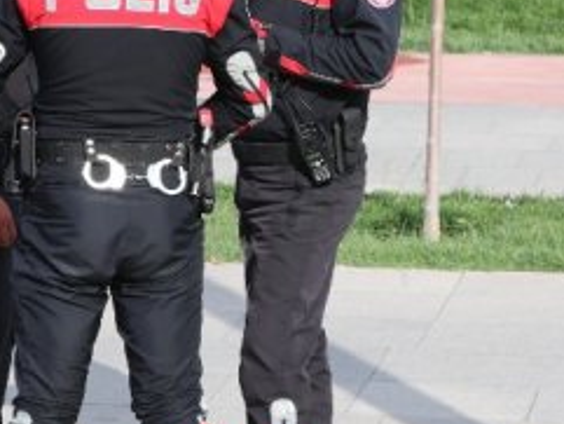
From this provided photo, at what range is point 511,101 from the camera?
46.4 ft

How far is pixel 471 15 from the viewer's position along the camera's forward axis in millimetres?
17244

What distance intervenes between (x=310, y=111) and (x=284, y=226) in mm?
323

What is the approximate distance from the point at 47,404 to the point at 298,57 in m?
1.14

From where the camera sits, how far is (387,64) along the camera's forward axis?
20.1ft

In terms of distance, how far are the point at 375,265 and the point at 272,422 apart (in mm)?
3662

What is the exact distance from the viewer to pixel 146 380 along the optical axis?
575 cm

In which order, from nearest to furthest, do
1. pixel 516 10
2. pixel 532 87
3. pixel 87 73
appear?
1. pixel 87 73
2. pixel 532 87
3. pixel 516 10

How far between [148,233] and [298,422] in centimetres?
109

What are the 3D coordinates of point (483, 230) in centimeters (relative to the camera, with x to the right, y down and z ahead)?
(91, 8, 1053)

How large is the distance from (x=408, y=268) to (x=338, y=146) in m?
3.71

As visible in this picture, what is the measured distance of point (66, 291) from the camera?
565cm

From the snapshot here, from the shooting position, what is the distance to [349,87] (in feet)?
20.3

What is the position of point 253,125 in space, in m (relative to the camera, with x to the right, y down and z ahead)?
(-0.07, -0.22, 6.05)

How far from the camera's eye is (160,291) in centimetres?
571

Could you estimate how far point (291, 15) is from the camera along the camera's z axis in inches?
246

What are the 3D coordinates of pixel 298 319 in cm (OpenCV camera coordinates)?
(4, 29, 631)

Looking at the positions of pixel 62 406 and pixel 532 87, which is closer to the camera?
pixel 62 406

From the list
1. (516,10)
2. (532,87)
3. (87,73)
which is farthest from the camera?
(516,10)

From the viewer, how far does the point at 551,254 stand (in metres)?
9.98

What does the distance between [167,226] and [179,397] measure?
0.44m

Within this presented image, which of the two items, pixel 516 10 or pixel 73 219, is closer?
pixel 73 219
